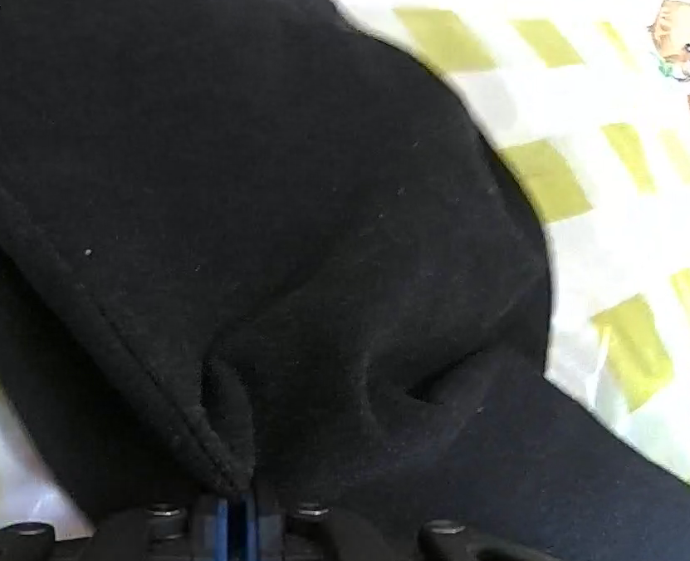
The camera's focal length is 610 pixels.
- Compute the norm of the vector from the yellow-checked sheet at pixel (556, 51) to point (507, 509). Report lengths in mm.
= 346
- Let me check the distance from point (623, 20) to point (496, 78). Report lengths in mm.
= 273
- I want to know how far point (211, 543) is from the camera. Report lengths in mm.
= 93
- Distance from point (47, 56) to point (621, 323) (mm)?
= 293
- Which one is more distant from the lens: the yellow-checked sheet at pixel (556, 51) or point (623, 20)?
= point (623, 20)
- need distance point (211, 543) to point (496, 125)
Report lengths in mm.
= 299
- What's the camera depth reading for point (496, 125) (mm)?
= 339
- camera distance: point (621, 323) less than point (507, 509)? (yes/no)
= no
